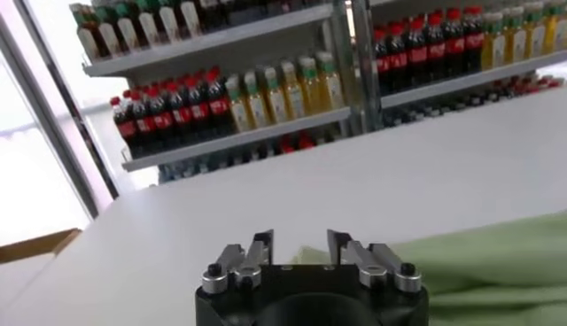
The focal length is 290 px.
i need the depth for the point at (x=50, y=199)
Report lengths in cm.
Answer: 184.5 centimeters
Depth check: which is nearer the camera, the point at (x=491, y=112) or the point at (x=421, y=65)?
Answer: the point at (x=491, y=112)
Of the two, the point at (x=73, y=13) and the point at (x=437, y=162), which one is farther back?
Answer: the point at (x=73, y=13)
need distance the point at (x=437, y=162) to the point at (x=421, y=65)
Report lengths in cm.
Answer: 79.3 centimeters
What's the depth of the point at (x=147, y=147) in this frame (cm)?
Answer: 111.0 centimeters
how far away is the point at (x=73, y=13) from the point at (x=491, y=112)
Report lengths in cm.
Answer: 121.5 centimeters
